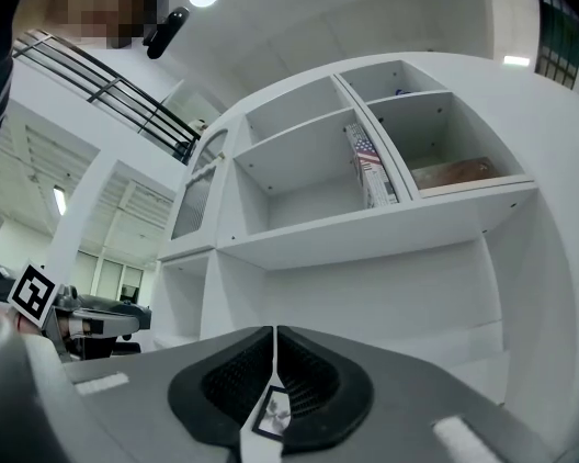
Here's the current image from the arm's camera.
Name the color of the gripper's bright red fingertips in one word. Black
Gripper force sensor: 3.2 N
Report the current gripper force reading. 3.2 N
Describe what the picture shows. A wide-angle view from a gripper looks up at a white shelving unit holding a few items, with a dark railing and a bright room to the left.
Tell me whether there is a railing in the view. Yes, there is.
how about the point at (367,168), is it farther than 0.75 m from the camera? No.
